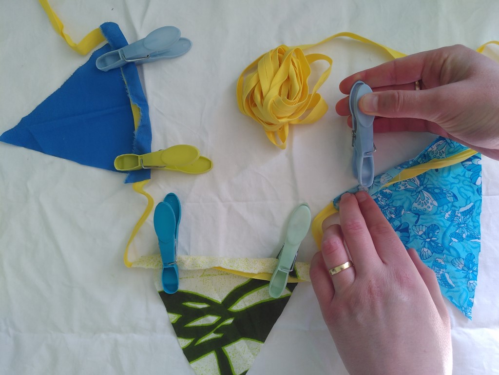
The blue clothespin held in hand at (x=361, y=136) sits 33.1 centimeters from the camera.
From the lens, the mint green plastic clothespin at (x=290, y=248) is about 34.9 centimeters away.
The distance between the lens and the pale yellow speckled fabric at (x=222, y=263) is 36.2 centimeters.
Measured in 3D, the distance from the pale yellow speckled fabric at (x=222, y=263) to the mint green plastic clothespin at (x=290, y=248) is 5.9 centimeters.
